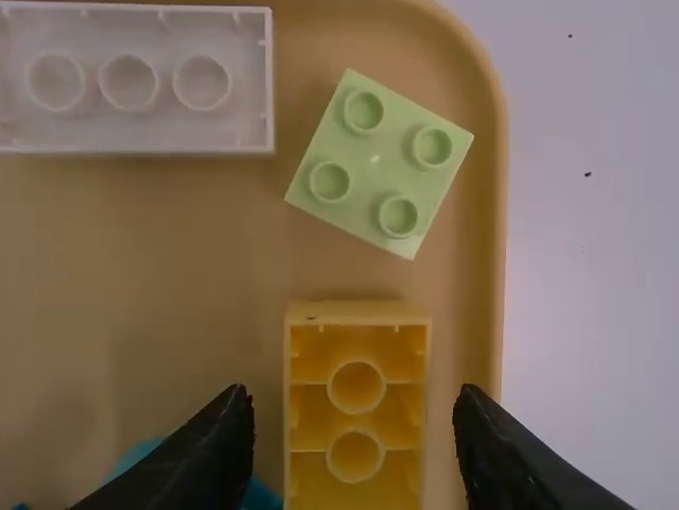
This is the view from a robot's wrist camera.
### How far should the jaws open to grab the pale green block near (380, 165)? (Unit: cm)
approx. 3.2 centimetres

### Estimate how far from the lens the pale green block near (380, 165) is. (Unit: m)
approx. 0.091 metres

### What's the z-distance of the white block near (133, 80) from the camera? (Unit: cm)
approx. 9.3 centimetres

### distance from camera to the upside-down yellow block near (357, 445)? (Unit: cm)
approx. 9.5 centimetres

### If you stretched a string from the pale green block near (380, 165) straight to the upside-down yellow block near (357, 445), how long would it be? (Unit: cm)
approx. 6.4 centimetres

